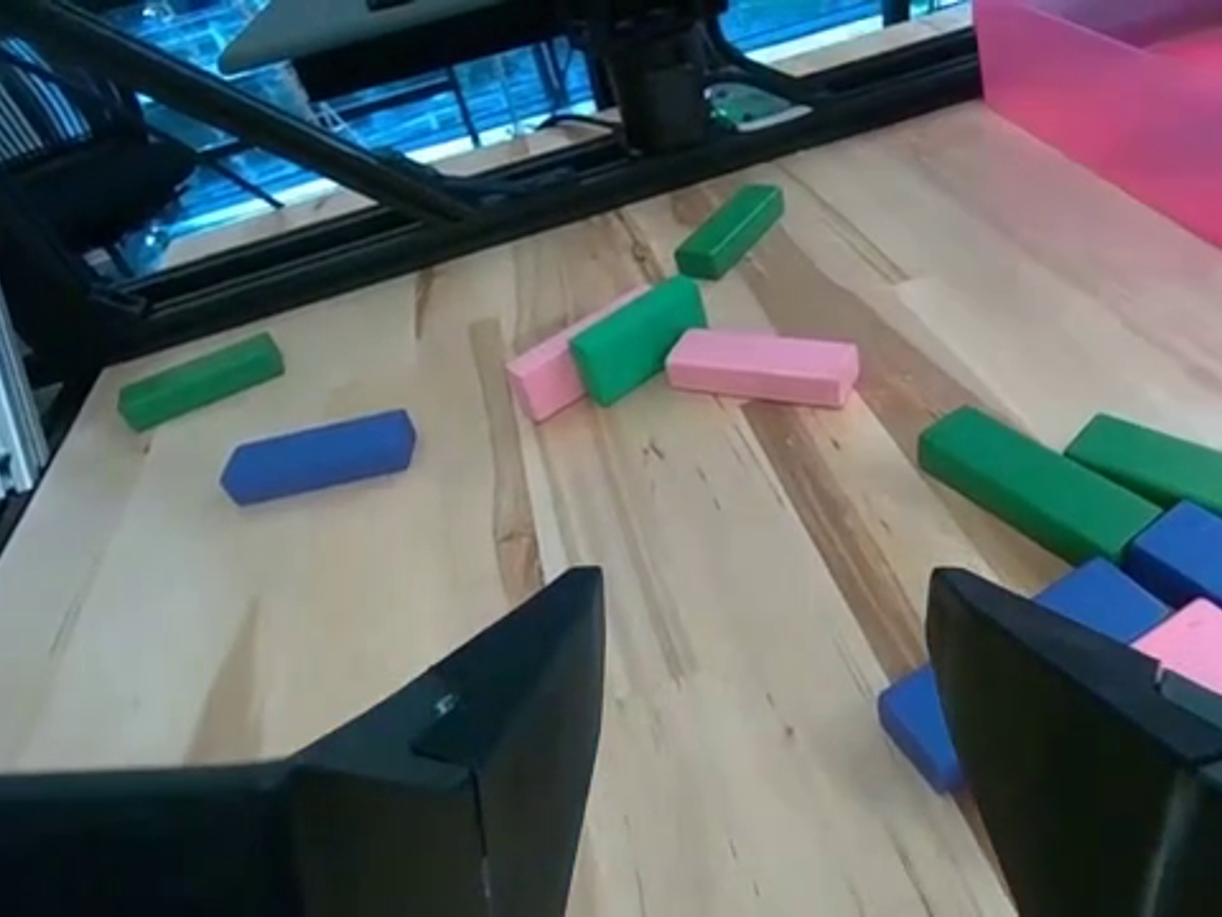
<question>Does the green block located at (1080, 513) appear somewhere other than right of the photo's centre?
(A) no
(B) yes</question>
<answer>A</answer>
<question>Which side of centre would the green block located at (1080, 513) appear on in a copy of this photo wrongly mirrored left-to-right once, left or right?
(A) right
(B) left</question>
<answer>B</answer>
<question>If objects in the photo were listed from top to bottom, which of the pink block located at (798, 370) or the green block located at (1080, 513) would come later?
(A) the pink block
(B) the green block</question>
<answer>B</answer>
